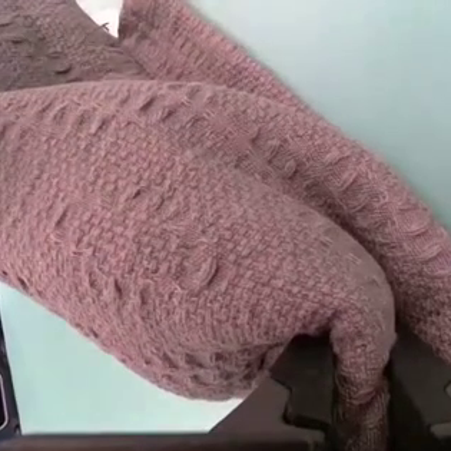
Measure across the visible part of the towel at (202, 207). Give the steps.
Physical size ≈ 9.4 cm
Edges: (109, 351), (283, 85)
Apparent size = √((283 - 109)² + (351 - 85)²) = 318 px
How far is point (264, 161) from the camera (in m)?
0.122
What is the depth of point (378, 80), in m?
0.134
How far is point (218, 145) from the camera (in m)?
0.121
